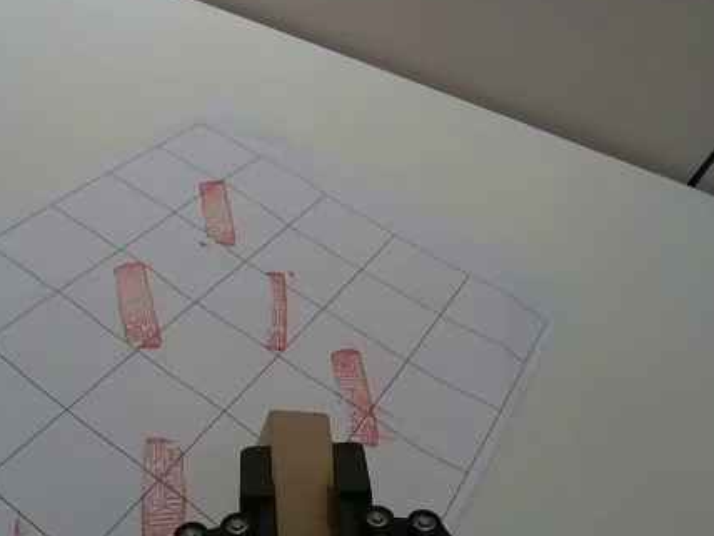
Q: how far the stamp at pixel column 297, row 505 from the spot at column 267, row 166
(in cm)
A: 19.0
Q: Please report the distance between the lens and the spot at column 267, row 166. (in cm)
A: 31.3
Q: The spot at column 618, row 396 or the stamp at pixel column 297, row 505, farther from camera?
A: spot at column 618, row 396
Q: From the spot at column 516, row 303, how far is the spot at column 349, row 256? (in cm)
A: 7.5
